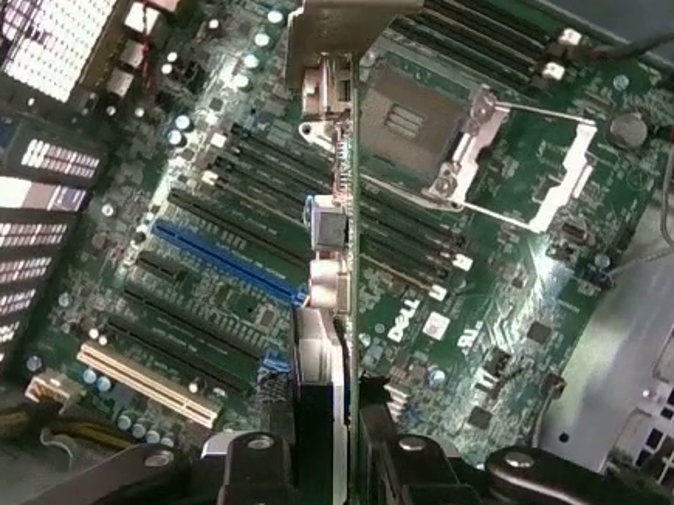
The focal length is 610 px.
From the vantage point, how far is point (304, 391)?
5.46 inches

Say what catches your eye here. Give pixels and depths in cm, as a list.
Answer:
- gpu (323, 352): 14.9 cm
- empty CPU socket (447, 135): 34.6 cm
- motherboard (539, 304): 35.4 cm

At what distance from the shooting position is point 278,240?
34.6 centimetres

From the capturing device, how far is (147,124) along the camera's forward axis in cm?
34.3

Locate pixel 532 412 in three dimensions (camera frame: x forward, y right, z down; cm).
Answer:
(35.7, 10.9, 9.0)

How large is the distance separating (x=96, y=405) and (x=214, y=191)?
5.60 inches

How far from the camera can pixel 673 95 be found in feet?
1.145

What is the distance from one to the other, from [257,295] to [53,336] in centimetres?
12.3

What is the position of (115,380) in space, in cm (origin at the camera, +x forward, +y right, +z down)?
(34.4, -12.7, 7.3)

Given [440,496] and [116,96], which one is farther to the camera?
[116,96]

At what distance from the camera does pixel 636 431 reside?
37.1 centimetres

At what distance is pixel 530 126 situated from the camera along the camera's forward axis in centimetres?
35.0

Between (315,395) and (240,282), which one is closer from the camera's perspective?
(315,395)

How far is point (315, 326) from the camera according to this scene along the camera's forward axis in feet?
0.513

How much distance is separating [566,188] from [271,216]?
0.507 ft

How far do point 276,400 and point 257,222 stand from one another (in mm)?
217

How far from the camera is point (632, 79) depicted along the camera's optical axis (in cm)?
35.0

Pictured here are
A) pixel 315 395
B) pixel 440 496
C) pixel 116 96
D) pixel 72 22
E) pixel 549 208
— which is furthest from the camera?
pixel 116 96
